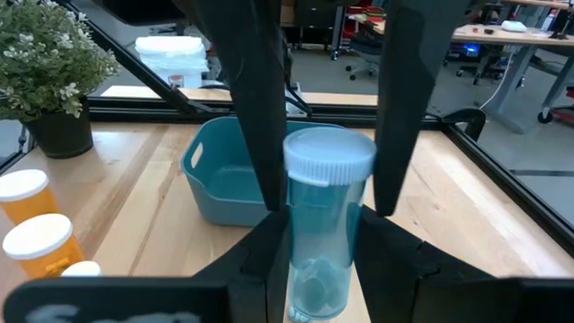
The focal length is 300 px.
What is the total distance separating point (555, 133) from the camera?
103.21 inches

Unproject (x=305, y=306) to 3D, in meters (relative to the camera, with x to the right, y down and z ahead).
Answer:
(0.006, 0.048, 0.098)

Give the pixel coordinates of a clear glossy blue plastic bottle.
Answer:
[322, 227]

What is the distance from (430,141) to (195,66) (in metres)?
1.951

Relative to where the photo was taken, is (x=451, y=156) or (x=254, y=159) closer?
(x=254, y=159)

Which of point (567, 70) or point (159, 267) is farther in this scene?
point (567, 70)

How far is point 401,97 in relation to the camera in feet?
0.242

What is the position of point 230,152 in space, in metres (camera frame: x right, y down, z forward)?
(-0.082, -0.012, 0.427)

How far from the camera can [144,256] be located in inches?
12.17

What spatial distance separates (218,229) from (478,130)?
0.558 m

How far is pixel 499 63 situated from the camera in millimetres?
3733

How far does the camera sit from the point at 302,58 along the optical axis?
410.1 cm

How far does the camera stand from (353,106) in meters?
0.625

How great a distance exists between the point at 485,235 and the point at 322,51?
4.506m

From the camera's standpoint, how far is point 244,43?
0.078 meters

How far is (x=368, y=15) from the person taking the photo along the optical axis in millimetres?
2530

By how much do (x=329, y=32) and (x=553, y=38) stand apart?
8.425 ft

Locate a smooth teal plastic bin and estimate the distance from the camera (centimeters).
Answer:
[215,185], 40.7 centimeters

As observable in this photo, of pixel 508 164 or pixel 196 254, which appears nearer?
pixel 196 254
